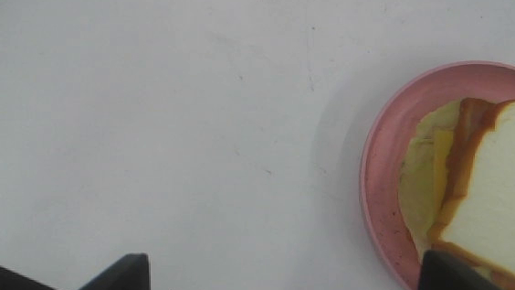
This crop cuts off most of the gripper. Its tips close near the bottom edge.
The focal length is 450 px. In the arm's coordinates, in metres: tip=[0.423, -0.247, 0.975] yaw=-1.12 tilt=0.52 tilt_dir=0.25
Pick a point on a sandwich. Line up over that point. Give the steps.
Sandwich: pixel (504, 208)
Where the gripper would land: (242, 251)
Gap right in the picture: about 0.180 m
Gap up in the picture: about 0.033 m
Picture right, in the arm's axes = (cos(yaw), sin(yaw)) = (cos(-1.12), sin(-1.12)) = (0.436, -0.900)
Picture up, in the arm's axes = (-sin(yaw), cos(yaw)) = (0.900, 0.436)
Move = gap right * picture right + gap up * picture up = 0.180 * (0.436, -0.900) + 0.033 * (0.900, 0.436) = (0.108, -0.148) m
New position = tip + move = (0.423, -0.247) + (0.108, -0.148) = (0.531, -0.395) m
Distance to move = sqrt(0.108^2 + (-0.148)^2) = 0.183 m
Lined up before moving (within 0.02 m)? 0.183 >= 0.02, so no
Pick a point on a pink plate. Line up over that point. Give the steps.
Pink plate: pixel (381, 180)
Where the gripper would land: (242, 251)
Gap right in the picture: about 0.108 m
Gap up in the picture: about 0.056 m
Picture right, in the arm's axes = (cos(yaw), sin(yaw)) = (cos(-1.12), sin(-1.12)) = (0.436, -0.900)
Picture up, in the arm's axes = (-sin(yaw), cos(yaw)) = (0.900, 0.436)
Move = gap right * picture right + gap up * picture up = 0.108 * (0.436, -0.900) + 0.056 * (0.900, 0.436) = (0.097, -0.073) m
New position = tip + move = (0.423, -0.247) + (0.097, -0.073) = (0.520, -0.320) m
Distance to move = sqrt(0.097^2 + (-0.073)^2) = 0.121 m
Lined up before moving (within 0.02 m)? 0.121 >= 0.02, so no
